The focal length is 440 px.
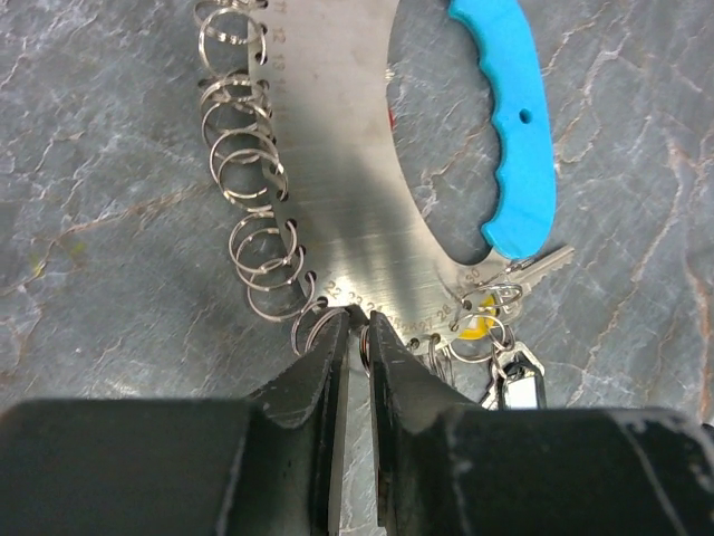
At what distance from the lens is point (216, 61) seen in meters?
0.149

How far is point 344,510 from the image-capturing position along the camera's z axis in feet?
0.522

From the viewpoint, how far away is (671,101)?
0.215m

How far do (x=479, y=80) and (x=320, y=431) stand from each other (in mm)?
159

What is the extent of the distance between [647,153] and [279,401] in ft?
0.709

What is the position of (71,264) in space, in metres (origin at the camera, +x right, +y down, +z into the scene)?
(-0.090, -0.002, 0.134)

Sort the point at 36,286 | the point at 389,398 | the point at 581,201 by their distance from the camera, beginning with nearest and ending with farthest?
the point at 389,398 → the point at 36,286 → the point at 581,201

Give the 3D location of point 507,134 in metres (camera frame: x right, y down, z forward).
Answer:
(0.059, -0.055, 0.179)

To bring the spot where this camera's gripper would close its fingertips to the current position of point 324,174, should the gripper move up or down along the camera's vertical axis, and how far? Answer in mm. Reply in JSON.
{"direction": "up", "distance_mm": 52}

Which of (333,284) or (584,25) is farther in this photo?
(584,25)

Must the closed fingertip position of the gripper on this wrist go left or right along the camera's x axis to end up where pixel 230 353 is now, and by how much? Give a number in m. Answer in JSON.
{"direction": "left", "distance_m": 0.043}

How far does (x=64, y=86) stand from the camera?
0.440 ft

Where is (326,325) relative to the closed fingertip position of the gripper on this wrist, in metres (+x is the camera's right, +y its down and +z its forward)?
(-0.010, -0.001, -0.010)

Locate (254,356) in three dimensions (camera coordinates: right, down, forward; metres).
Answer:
(-0.037, 0.030, 0.150)

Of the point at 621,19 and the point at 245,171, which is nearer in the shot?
the point at 245,171

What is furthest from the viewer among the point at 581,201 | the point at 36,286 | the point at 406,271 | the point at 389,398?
the point at 581,201

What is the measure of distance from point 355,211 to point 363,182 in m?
0.011

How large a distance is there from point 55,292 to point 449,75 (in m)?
0.161

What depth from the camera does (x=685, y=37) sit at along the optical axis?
21.9 cm

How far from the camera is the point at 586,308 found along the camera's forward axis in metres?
0.195

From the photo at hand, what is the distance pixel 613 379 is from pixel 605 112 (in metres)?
0.124

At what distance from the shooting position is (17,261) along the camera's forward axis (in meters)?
0.129

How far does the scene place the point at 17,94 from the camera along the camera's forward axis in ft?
0.428

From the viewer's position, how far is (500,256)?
17.8 centimetres

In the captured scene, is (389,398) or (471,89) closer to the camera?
(389,398)

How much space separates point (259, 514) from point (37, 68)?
5.94 inches

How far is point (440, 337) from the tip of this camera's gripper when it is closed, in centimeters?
3.7
